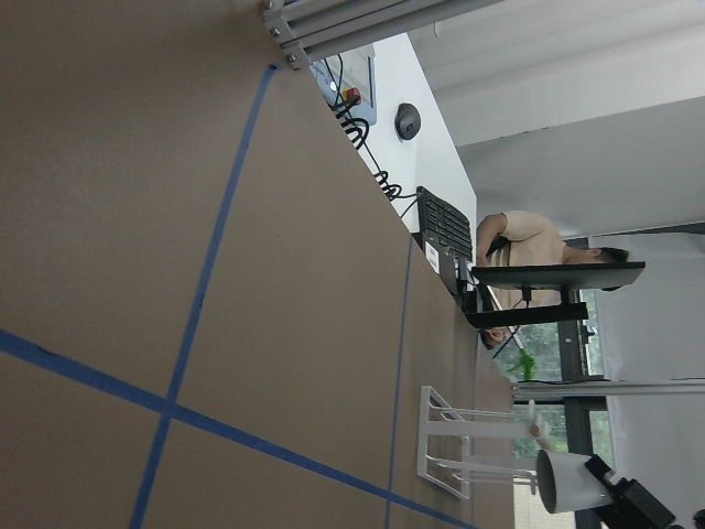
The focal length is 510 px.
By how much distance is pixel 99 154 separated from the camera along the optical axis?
327mm

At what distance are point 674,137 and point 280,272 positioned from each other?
2319 millimetres

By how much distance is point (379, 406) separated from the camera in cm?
65.7

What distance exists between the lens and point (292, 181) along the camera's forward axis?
53.2 centimetres

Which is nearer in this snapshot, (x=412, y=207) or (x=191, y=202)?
(x=191, y=202)

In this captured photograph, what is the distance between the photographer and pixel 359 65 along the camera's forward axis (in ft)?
3.002

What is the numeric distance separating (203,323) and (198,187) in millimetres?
107

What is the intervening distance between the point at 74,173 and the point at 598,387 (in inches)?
53.11

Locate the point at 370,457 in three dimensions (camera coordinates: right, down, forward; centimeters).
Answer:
(2.1, 22.9, 61.7)

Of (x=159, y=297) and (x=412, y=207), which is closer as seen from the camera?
(x=159, y=297)

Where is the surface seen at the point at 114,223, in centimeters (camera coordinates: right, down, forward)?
(-15.4, -2.9, 33.0)

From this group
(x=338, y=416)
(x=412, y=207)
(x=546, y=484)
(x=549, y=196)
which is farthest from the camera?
(x=549, y=196)

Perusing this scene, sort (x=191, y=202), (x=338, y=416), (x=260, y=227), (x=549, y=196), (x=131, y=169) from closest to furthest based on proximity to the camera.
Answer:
(x=131, y=169), (x=191, y=202), (x=260, y=227), (x=338, y=416), (x=549, y=196)

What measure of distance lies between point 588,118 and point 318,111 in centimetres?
194.7

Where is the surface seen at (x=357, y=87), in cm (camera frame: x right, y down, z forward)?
(0.8, -31.4, 89.5)

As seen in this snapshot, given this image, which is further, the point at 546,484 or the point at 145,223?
the point at 546,484

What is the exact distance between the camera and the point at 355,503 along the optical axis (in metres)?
0.569

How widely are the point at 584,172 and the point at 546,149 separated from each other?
10.30 inches

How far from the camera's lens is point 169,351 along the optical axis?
359 millimetres

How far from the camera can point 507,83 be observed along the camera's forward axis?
2414 mm

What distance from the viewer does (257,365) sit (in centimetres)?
44.6

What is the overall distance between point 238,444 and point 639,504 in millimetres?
489

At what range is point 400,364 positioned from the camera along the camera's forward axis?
73.8 centimetres
